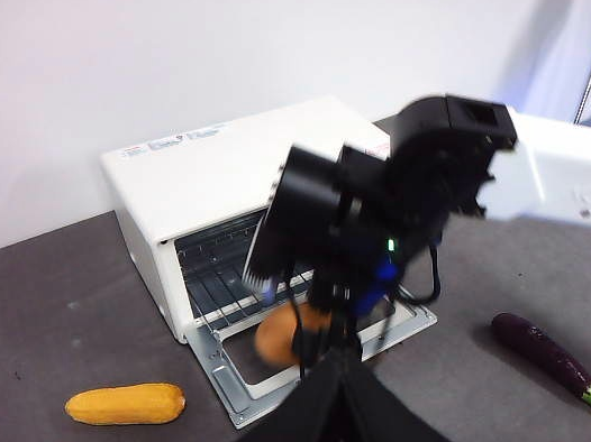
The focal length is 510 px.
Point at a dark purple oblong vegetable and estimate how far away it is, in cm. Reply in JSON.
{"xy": [515, 331], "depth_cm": 67.4}
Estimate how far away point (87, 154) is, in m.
0.821
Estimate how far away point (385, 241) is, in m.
0.385
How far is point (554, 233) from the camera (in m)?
0.869
